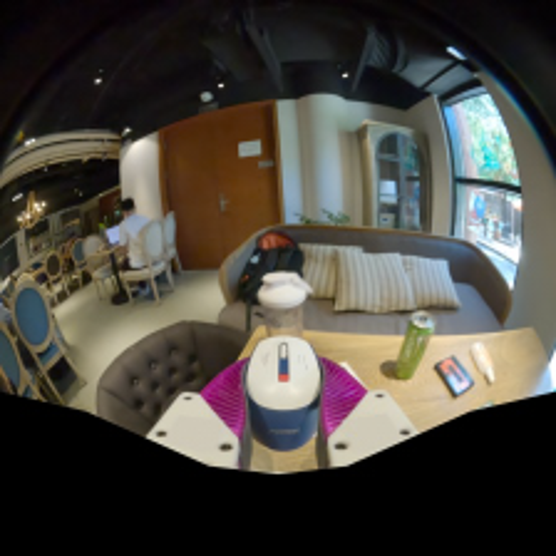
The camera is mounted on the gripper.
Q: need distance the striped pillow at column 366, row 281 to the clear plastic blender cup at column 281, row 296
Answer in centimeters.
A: 86.9 cm
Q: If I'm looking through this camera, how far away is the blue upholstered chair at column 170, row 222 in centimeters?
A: 277.4 cm
